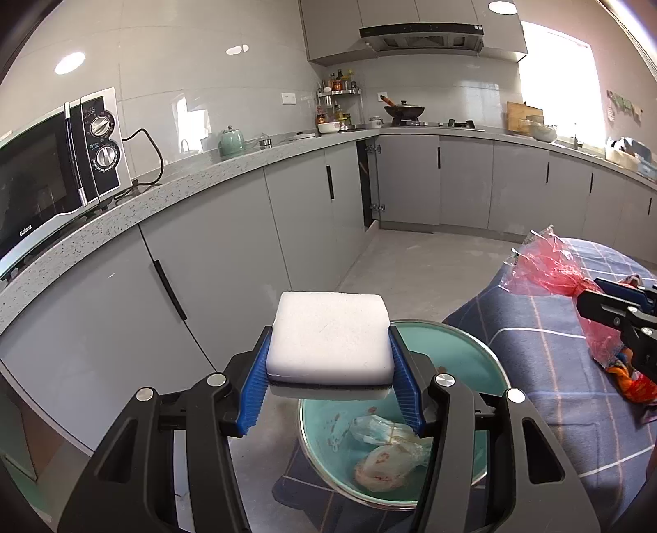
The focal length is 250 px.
- Compared to the white foam block located at <327, 337>, is the teal bowl located at <343, 450> down or up on screen?
A. down
B. up
- A.
- Would the white foam block located at <327, 337> be too wide to fit between fingers spread 8 cm apart?
A. Yes
B. No
- B.
- Destination is the white foam block located at <327, 337>. Moving the teal bowl located at <343, 450> there: closer to the camera or farther from the camera?
A. farther
B. closer
- B.
